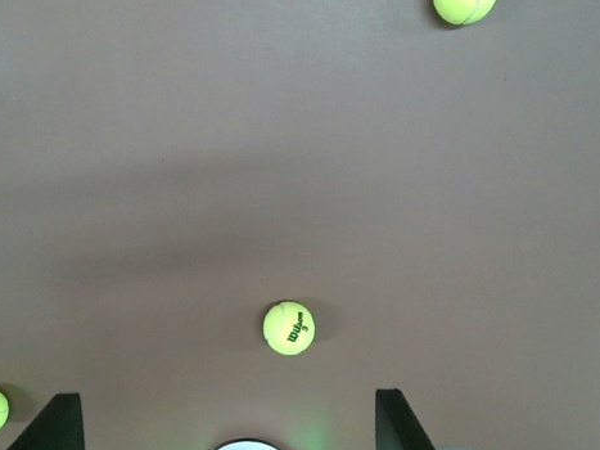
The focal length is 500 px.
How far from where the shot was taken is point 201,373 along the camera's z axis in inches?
28.46

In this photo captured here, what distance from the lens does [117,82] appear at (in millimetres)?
595

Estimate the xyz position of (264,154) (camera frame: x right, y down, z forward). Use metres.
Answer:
(-0.046, -0.089, 0.632)

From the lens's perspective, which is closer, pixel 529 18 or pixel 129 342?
pixel 529 18

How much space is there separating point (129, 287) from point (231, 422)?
26.2cm

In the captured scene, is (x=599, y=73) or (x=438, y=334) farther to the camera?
(x=438, y=334)

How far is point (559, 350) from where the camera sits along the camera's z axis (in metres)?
0.74

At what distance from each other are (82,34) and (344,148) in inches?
13.77

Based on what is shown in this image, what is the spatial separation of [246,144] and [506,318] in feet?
1.43

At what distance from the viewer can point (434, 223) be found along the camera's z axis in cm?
67.2

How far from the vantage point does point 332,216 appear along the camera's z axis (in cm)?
66.1

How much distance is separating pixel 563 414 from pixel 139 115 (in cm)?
74.7

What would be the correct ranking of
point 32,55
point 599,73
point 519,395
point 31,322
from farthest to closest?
point 519,395 > point 31,322 > point 599,73 > point 32,55

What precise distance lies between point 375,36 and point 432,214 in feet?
0.78

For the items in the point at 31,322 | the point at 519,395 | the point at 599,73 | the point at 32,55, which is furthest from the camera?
the point at 519,395

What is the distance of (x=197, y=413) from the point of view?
743 mm

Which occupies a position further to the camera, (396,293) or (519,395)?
(519,395)

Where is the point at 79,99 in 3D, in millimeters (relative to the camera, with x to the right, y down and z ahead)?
(-276, -157, 598)

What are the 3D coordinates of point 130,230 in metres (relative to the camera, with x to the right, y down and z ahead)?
(-0.228, 0.008, 0.652)

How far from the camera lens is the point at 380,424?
149 millimetres

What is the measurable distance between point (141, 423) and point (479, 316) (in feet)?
1.71

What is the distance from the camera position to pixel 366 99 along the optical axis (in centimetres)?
61.9

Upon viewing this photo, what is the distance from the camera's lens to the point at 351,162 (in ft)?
2.10
